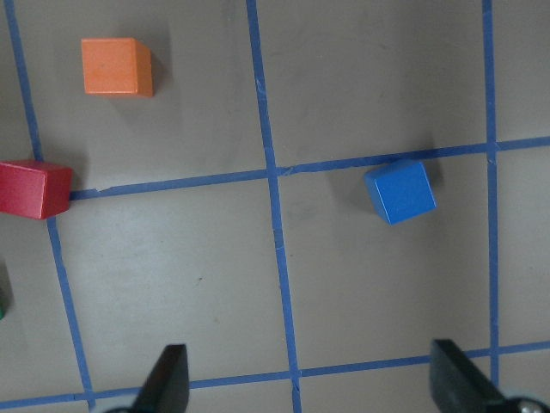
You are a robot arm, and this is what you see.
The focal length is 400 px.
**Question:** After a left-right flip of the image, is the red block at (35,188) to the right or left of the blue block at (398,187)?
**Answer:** right

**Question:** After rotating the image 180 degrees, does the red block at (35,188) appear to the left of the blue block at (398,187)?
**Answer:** no

